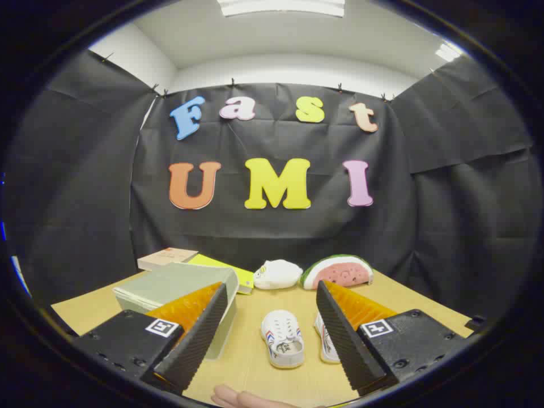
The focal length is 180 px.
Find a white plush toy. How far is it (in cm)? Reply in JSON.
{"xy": [278, 273], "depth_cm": 63.2}
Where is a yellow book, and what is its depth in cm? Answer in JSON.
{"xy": [245, 276], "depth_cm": 65.2}
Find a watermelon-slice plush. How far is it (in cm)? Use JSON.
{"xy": [344, 270], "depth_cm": 61.4}
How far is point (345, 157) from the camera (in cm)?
99.1
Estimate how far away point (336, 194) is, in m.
0.973
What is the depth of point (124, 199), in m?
0.819
